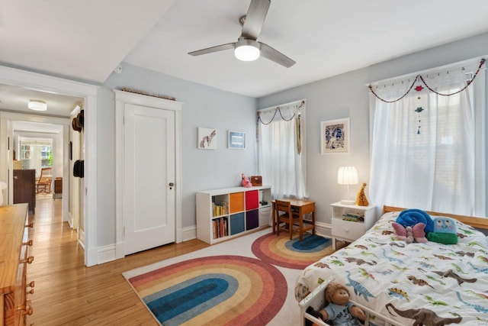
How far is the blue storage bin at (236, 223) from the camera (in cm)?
387.1
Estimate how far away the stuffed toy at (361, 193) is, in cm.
316.8
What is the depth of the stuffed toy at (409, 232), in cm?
225.8
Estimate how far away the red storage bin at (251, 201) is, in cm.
412.1
